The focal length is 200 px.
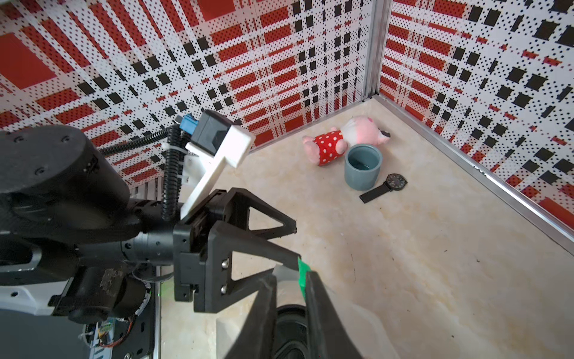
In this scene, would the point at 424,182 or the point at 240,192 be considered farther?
the point at 424,182

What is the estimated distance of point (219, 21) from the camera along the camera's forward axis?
427 mm

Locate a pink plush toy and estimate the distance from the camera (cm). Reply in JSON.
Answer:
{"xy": [338, 140], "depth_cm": 48.3}

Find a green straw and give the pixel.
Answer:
[302, 273]

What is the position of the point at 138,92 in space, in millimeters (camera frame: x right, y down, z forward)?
(-339, -176, 451)

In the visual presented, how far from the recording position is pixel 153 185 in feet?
1.98

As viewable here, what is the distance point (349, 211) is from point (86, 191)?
41.9 centimetres

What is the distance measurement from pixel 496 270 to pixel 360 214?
233 millimetres

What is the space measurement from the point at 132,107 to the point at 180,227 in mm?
458

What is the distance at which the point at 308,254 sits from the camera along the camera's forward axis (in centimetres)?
41.1

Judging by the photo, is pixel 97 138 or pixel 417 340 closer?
pixel 417 340

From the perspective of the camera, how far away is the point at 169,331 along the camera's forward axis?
377mm

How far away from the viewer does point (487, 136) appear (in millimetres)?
452

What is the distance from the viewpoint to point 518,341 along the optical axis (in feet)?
0.95

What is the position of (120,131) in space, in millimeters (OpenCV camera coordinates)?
(-411, -103, 489)

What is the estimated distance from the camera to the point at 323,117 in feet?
2.36

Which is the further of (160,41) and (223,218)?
(160,41)

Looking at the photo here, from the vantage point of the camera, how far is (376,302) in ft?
1.13

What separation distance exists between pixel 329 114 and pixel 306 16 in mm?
299
